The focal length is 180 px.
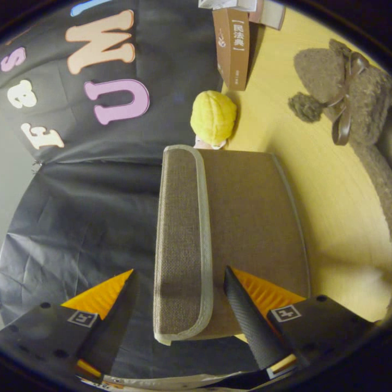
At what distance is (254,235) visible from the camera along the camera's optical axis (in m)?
0.18

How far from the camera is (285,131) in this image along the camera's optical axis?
0.773ft

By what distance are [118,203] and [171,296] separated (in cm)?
82.1

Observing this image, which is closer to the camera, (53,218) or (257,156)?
(257,156)

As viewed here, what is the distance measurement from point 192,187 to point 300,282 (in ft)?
0.56

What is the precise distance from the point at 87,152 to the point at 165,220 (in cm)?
114.7

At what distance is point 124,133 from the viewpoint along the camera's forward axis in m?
0.89

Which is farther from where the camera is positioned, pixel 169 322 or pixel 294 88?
pixel 294 88

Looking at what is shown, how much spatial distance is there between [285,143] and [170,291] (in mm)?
269

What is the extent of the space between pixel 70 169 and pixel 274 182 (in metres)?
1.24

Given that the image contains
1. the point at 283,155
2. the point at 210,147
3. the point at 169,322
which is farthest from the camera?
the point at 210,147

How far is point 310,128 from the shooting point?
17.9cm

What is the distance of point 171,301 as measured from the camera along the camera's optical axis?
12.1cm

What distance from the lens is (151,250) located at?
0.72 meters

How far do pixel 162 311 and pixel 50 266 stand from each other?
862 mm

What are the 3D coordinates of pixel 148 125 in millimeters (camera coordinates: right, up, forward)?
(-243, 429, 851)

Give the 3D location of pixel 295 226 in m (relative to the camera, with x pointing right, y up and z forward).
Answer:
(0.122, -0.041, 0.191)

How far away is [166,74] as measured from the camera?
1.896ft

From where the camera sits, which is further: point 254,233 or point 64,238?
point 64,238

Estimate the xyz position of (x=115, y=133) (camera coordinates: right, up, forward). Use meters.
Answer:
(-0.445, 0.413, 0.888)

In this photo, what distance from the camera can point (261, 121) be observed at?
0.30 metres

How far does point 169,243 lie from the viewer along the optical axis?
0.15 metres

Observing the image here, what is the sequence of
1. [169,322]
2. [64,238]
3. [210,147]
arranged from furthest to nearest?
1. [64,238]
2. [210,147]
3. [169,322]
